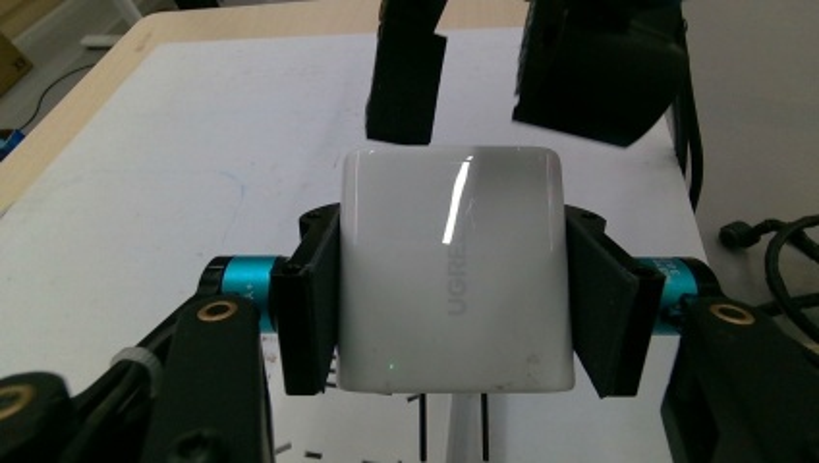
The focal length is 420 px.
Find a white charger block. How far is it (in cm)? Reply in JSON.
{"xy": [452, 321], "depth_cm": 7.3}
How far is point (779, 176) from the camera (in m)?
1.070
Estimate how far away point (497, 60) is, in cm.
36.4
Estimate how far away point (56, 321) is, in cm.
26.5
